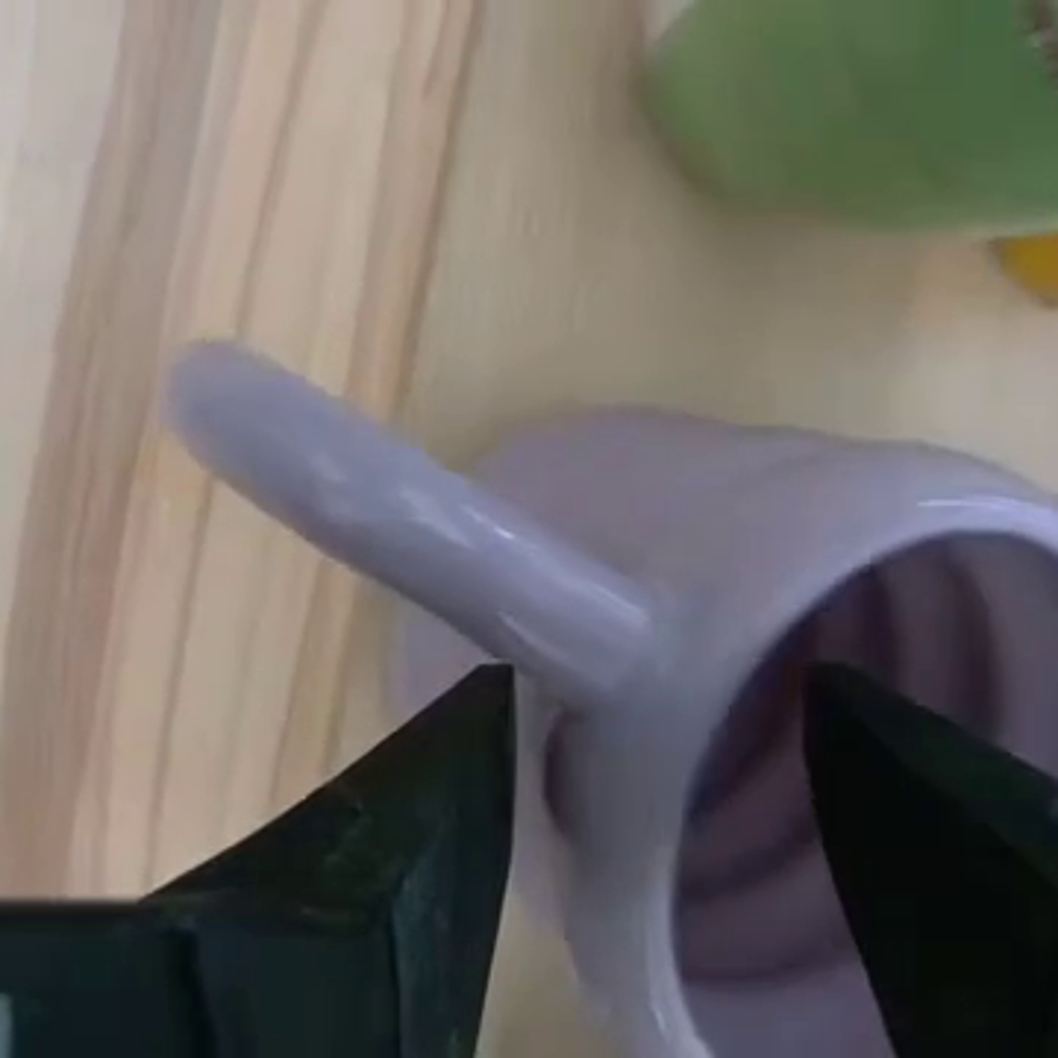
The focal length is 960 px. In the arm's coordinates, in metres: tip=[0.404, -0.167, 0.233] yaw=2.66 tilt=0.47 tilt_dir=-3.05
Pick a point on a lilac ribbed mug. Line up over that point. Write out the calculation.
Lilac ribbed mug: at (648, 518)
Where the gripper would land: (672, 695)
Gap right in the image ≈ 0.002 m
Gap up in the image ≈ 0.019 m
Image right, in the arm's axes = (cos(yaw), sin(yaw)) = (cos(2.66), sin(2.66)) = (-0.886, 0.463)
Image up, in the arm's axes = (-sin(yaw), cos(yaw)) = (-0.463, -0.886)
Move = gap right * image right + gap up * image up = 0.002 * (-0.886, 0.463) + 0.019 * (-0.463, -0.886) = (-0.011, -0.016) m
Target = tip + move = (0.404, -0.167) + (-0.011, -0.016) = (0.393, -0.183) m
Distance to move = sqrt((-0.011)^2 + (-0.016)^2) = 0.019 m
Lined up before moving (within 0.02 m)? 0.019 < 0.02, so yes
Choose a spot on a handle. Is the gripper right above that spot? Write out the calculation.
Handle: at (409, 530)
Where the gripper would land: (672, 695)
Gap right in the image ≈ -0.029 m
Gap up in the image ≈ 0.020 m
Image right, in the arm's axes = (cos(yaw), sin(yaw)) = (cos(2.66), sin(2.66)) = (-0.886, 0.463)
Image up, in the arm's axes = (-sin(yaw), cos(yaw)) = (-0.463, -0.886)
Move = gap right * image right + gap up * image up = -0.029 * (-0.886, 0.463) + 0.020 * (-0.463, -0.886) = (0.016, -0.031) m
Target = tip + move = (0.404, -0.167) + (0.016, -0.031) = (0.420, -0.198) m
Distance to move = sqrt(0.016^2 + (-0.031)^2) = 0.035 m
Lined up (within 0.02 m)? 0.035 >= 0.02, so no
